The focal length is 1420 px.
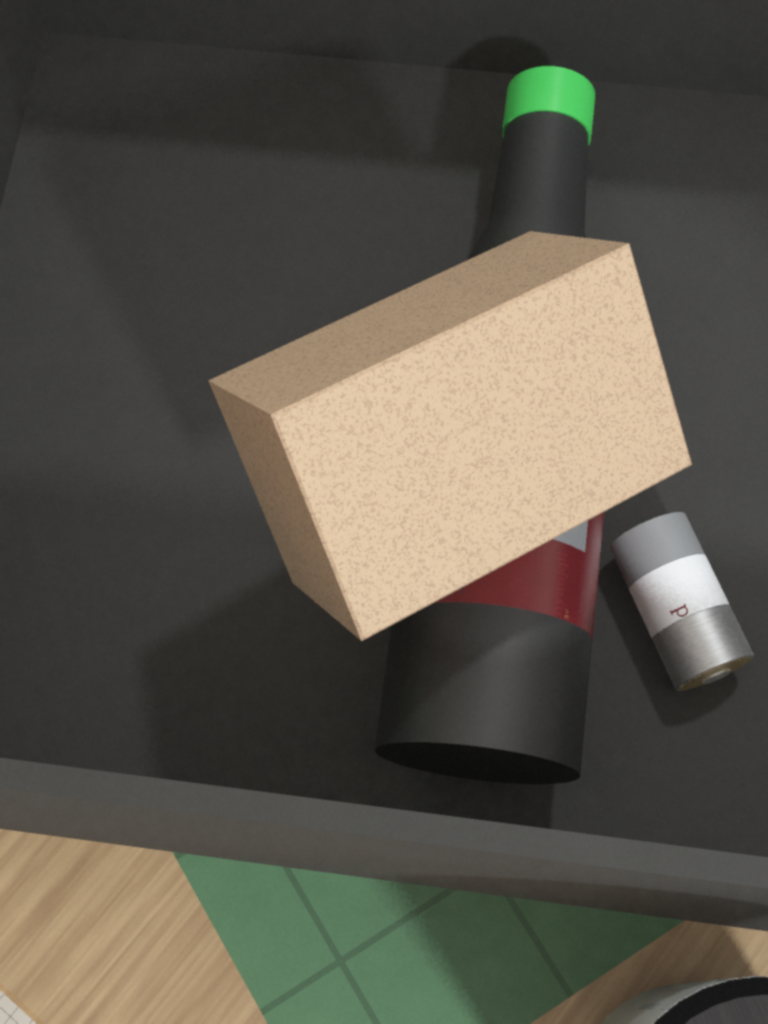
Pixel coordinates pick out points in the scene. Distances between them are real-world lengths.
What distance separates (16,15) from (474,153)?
0.562ft

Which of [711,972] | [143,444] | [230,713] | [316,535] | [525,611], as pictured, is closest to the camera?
[316,535]

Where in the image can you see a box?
(455,425)

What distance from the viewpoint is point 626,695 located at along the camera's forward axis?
449mm

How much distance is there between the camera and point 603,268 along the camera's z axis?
353 millimetres

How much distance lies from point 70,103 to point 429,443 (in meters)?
0.261

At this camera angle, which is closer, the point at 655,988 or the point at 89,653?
the point at 655,988

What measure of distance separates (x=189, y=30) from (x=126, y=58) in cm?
2.7

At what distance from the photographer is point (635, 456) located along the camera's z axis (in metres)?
0.369

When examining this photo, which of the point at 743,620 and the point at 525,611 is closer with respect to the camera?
the point at 525,611

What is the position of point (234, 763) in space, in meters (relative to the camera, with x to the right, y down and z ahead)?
(-0.047, 0.079, 0.446)

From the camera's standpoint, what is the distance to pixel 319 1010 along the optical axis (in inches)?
16.69

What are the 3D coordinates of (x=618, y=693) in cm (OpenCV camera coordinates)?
(7.4, 5.7, 44.9)

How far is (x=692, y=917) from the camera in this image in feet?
1.361

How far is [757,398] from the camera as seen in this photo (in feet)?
1.576

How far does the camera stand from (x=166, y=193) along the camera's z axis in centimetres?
51.5

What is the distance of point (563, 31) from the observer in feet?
1.641

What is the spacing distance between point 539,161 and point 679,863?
24.1 centimetres
